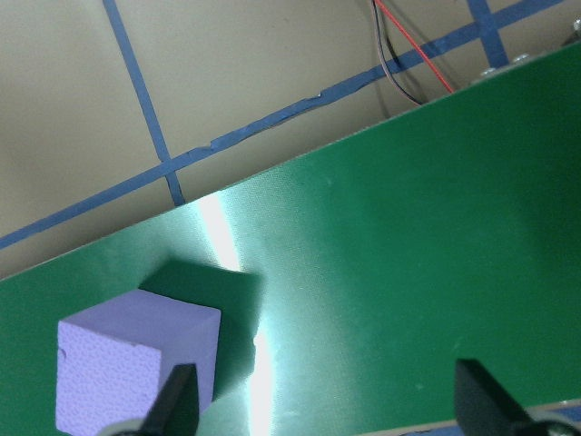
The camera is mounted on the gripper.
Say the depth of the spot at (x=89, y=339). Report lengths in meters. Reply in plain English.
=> Maybe 0.206 m.
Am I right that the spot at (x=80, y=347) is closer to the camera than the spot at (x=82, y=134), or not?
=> Yes
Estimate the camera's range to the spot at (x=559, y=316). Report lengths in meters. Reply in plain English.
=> The spot at (x=559, y=316) sits about 0.187 m away.
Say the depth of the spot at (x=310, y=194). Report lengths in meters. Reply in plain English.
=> The spot at (x=310, y=194) sits about 0.218 m away.
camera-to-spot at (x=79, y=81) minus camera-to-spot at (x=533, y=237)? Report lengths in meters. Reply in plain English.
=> My estimate is 0.150 m.
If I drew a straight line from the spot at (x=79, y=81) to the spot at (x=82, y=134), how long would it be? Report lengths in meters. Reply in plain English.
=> Best guess: 0.043 m.
